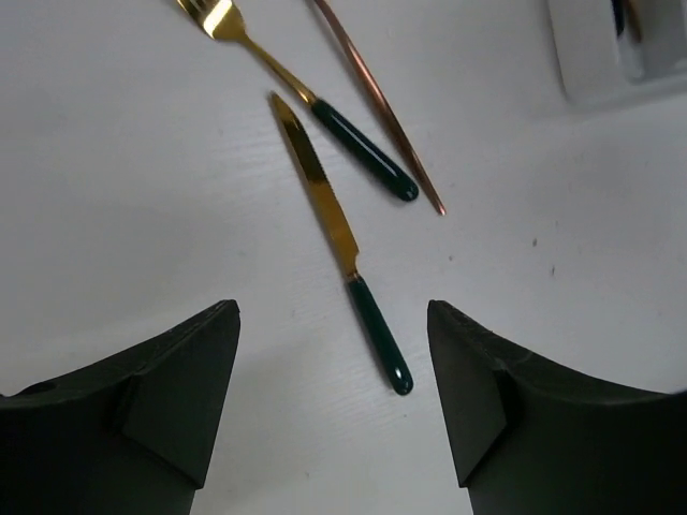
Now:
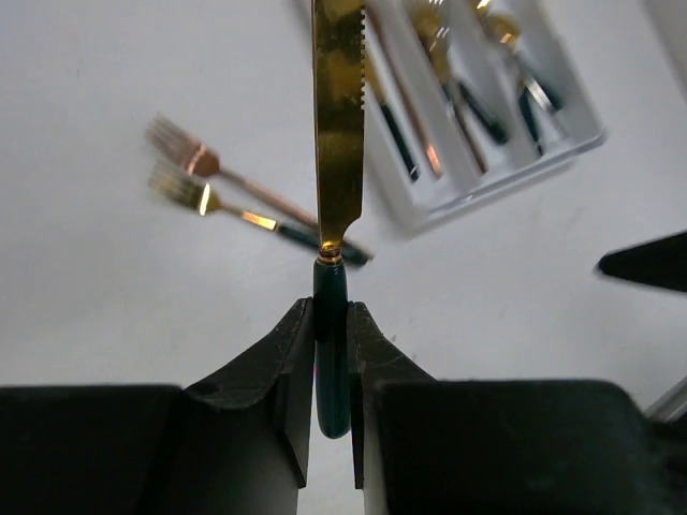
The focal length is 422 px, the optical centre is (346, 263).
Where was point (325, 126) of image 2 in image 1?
moved
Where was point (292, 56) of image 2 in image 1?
out of view
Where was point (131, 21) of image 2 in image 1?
out of view
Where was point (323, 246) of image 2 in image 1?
moved
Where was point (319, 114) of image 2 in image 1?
moved
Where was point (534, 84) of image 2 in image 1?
out of view
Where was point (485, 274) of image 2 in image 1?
[652, 183]
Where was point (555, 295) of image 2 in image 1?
out of view
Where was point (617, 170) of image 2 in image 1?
out of view
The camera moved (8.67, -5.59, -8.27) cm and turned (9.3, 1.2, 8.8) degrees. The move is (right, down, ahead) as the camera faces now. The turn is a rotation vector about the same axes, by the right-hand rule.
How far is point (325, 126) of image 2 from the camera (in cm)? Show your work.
Match in image 1: it moved, so can't triangulate
Estimated depth ≈ 11.9 cm
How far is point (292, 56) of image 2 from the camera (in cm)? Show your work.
Match in image 1: out of view, so can't triangulate
Estimated depth ≈ 39.8 cm
